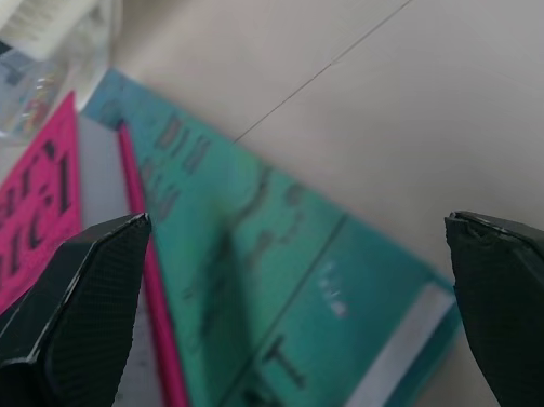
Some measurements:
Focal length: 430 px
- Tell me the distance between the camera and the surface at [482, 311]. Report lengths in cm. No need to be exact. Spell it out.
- eight centimetres
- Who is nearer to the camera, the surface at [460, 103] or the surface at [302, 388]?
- the surface at [302, 388]
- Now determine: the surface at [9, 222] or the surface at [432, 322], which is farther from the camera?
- the surface at [9, 222]
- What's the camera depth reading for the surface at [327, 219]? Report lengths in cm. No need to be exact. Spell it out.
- eleven centimetres
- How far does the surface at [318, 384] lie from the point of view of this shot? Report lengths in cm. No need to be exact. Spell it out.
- ten centimetres
